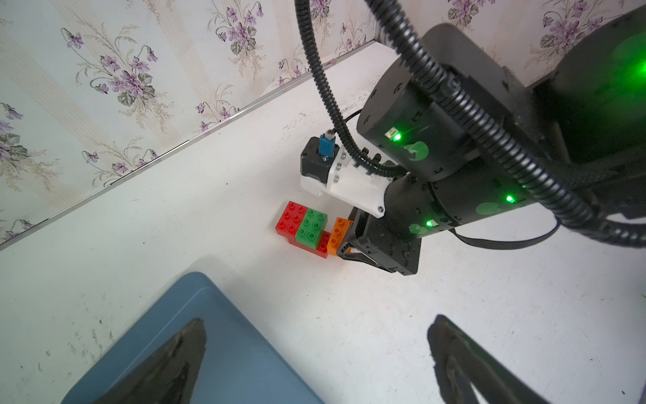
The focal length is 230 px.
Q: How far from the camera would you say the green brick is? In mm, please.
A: 333 millimetres
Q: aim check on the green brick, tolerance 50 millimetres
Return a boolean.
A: False
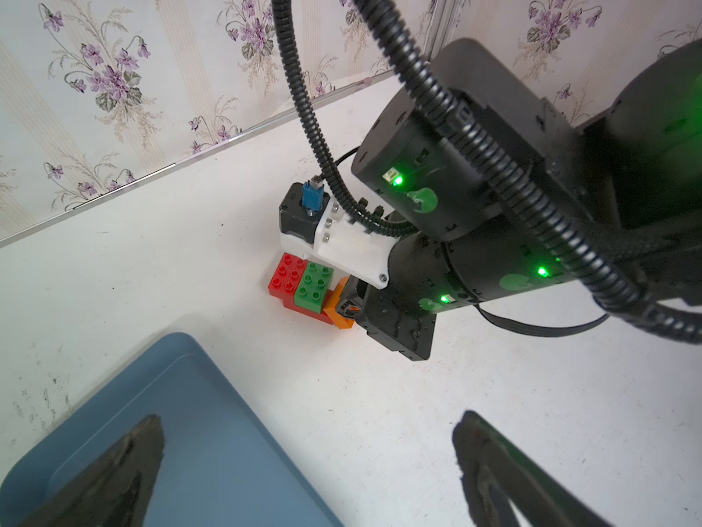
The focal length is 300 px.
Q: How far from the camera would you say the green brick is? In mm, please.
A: 330 millimetres
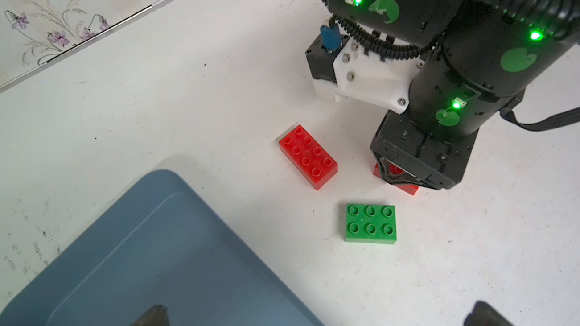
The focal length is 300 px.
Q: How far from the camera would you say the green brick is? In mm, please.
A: 290 millimetres
